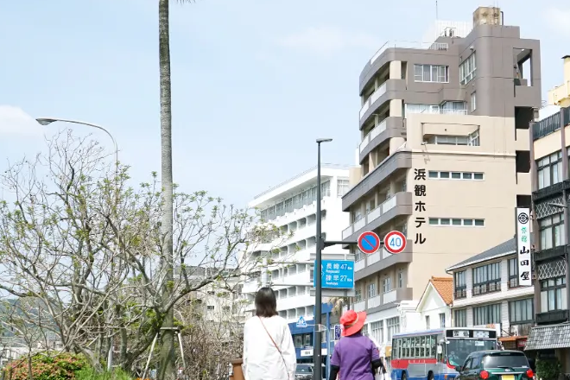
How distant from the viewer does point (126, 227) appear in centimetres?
2475

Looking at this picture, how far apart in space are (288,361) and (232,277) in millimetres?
14437

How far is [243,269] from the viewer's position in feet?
84.4

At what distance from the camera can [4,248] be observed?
2402 cm

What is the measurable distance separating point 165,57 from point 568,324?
34408 mm

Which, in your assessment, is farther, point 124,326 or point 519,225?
point 519,225

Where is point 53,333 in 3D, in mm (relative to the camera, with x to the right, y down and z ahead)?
(-5597, 3487, 25911)

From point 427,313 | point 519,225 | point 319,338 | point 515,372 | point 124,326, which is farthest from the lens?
point 427,313

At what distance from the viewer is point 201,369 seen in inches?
942

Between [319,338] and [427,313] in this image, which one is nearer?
[319,338]

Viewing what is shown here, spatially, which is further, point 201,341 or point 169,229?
point 201,341

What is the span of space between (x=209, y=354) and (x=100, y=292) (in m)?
6.47

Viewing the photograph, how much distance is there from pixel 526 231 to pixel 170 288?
38601 millimetres

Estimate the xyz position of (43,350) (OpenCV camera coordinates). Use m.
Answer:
(-5.34, 3.55, 23.69)

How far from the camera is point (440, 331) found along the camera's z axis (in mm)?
46949

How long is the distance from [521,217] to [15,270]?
39267mm

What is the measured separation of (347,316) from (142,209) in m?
14.8

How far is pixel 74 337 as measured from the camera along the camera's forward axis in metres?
23.5

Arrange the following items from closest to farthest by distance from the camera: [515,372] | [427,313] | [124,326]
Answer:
1. [124,326]
2. [515,372]
3. [427,313]

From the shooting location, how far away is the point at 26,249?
24.3 meters

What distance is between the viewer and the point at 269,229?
26.6m

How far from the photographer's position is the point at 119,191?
2527 cm

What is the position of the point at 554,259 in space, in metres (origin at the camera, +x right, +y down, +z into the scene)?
(14.73, 3.82, 56.78)
